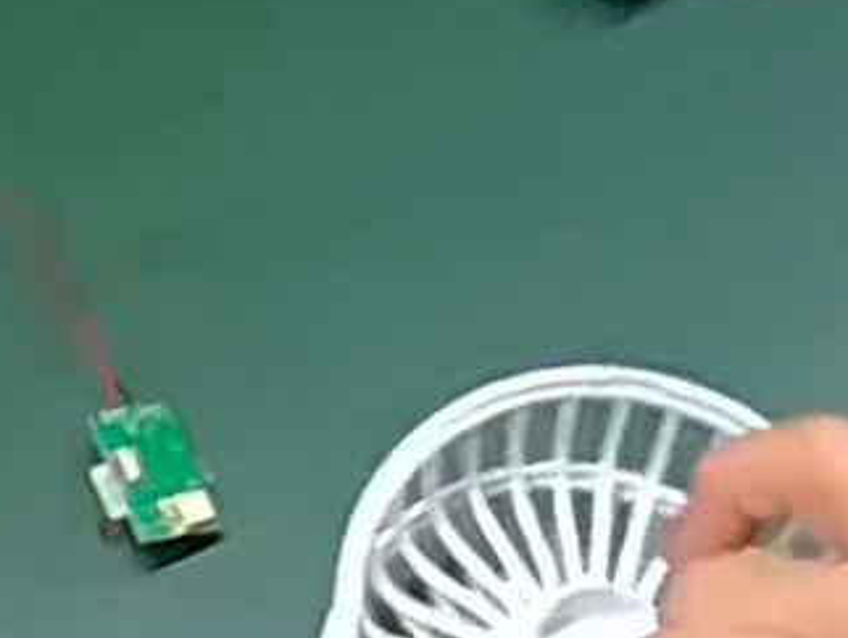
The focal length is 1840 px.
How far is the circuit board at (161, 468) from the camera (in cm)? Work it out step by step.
Edges: (125, 402), (175, 553)
Real size ≈ 3.1 cm
Apparent size = √((175 - 125)² + (553 - 402)²) = 159 px
Depth = focal length · real size / apparent size = 1840 · 3.1 / 159 = 35.9 cm
